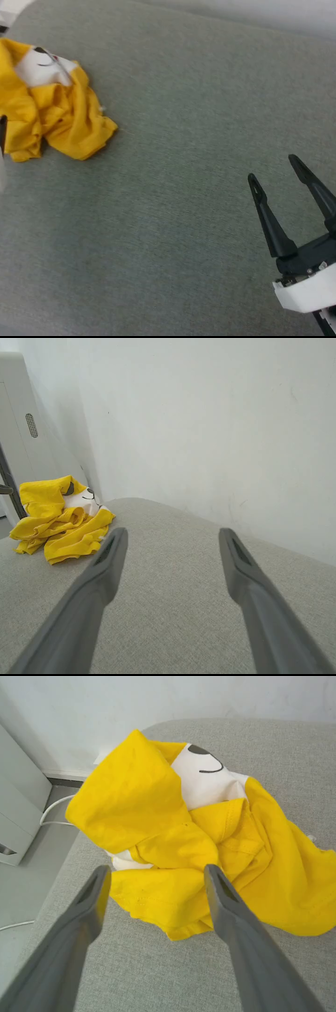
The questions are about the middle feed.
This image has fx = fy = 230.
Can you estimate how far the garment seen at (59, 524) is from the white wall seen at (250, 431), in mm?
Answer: 421 mm
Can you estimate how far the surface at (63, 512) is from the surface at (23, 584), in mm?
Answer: 151 mm
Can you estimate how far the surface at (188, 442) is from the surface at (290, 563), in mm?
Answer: 409 mm
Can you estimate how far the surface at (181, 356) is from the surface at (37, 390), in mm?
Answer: 1140 mm
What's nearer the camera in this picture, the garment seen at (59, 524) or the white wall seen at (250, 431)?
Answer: the garment
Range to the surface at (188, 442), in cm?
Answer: 62.2 cm
